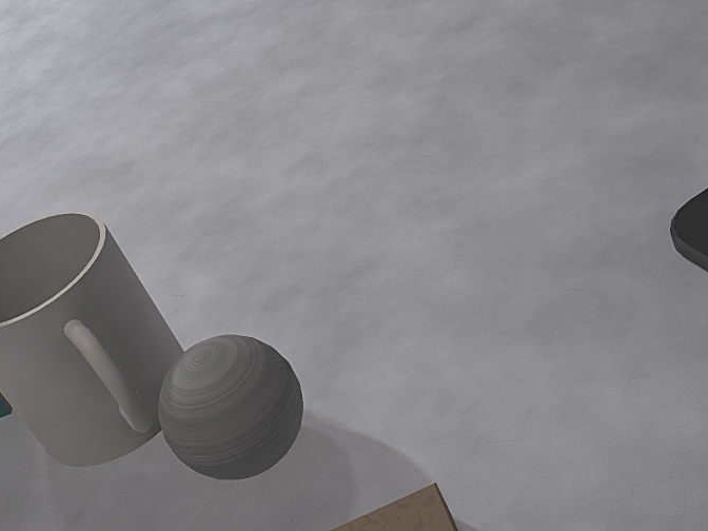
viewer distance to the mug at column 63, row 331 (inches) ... 20.6
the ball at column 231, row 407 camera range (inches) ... 19.0
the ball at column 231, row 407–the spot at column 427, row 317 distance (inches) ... 5.1
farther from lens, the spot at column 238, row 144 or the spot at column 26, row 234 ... spot at column 238, row 144
